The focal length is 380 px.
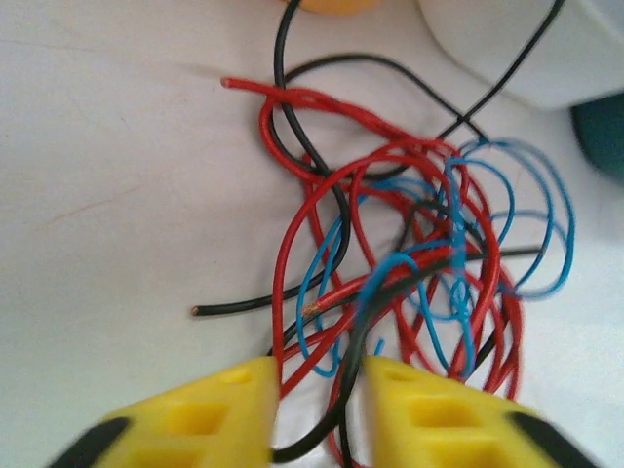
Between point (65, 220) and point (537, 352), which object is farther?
point (537, 352)

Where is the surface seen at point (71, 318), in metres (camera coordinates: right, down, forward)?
(-0.063, 0.022, 0.099)

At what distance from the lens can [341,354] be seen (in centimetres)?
14.0

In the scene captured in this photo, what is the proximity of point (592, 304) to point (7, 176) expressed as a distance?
12.47 inches

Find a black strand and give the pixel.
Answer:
[343, 375]

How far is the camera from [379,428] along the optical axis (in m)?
0.070

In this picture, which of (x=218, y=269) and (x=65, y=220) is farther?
(x=218, y=269)

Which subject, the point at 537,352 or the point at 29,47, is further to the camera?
the point at 537,352

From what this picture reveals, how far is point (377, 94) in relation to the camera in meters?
0.170

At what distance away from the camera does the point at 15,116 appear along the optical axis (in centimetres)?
9.8

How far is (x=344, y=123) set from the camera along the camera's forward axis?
0.157 metres

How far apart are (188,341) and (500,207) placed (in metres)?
0.178

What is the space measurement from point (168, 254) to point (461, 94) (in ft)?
0.566

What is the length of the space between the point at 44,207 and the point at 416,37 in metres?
0.177

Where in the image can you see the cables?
[390, 253]

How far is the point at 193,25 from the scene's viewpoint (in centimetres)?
12.7

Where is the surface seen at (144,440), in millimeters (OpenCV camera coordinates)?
(-26, 32, 58)

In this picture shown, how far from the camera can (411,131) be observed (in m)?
0.179

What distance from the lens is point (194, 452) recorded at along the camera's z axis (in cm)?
5.9
